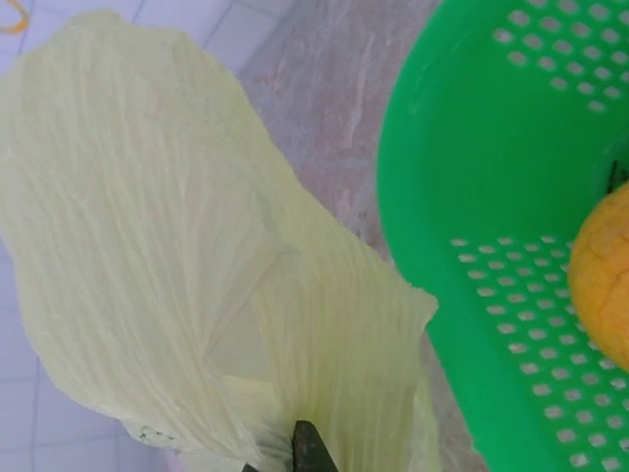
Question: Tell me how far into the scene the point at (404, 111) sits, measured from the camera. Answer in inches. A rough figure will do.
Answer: 8 in.

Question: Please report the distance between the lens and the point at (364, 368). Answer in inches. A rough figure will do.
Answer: 5 in.

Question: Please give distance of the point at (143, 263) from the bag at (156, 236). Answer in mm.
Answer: 6 mm.

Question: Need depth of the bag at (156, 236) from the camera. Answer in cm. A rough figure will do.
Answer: 11 cm.

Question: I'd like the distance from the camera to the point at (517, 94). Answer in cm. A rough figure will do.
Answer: 20 cm.

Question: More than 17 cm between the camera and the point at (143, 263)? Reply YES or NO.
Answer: NO.

